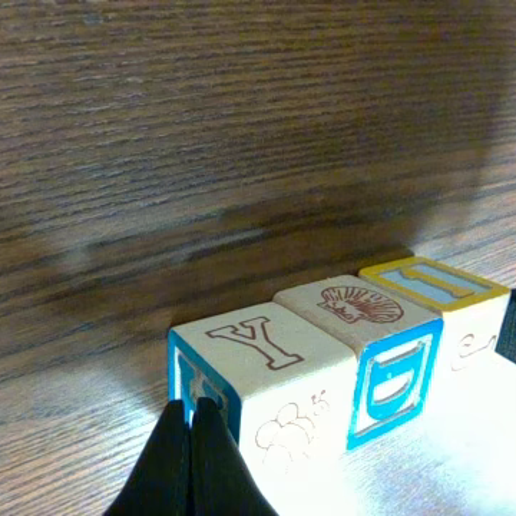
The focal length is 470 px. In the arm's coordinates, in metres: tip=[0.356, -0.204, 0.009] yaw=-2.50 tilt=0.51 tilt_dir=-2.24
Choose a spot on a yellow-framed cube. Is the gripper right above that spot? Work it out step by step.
Yellow-framed cube: pixel (437, 284)
Where the gripper would land: (151, 375)
Gap right in the image ≈ 0.079 m
Gap up in the image ≈ 0.015 m
Image right, in the arm's axes = (cos(yaw), sin(yaw)) = (cos(-2.50), sin(-2.50)) = (-0.801, -0.598)
Image up, in the arm's axes = (-sin(yaw), cos(yaw)) = (0.598, -0.801)
Move = gap right · image right + gap up · image up = 0.079 · (-0.801, -0.598) + 0.015 · (0.598, -0.801) = (-0.054, -0.059) m
Goal = tip + move = (0.356, -0.204) + (-0.054, -0.059) = (0.302, -0.263) m
Distance to move = √((-0.054)² + (-0.059)²) = 0.080 m
Lined up (within 0.02 m)? 0.080 ≥ 0.02, so no
